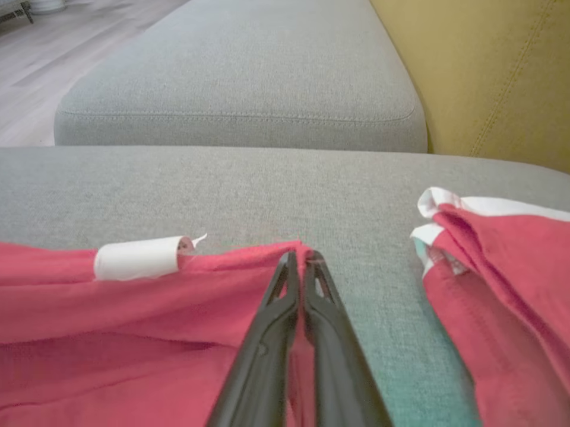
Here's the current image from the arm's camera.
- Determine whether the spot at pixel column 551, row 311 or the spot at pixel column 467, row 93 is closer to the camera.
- the spot at pixel column 551, row 311
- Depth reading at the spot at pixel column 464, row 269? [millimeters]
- 122 millimetres
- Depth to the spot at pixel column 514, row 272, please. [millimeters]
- 98 millimetres
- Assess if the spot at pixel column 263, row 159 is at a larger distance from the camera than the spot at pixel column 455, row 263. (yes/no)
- yes
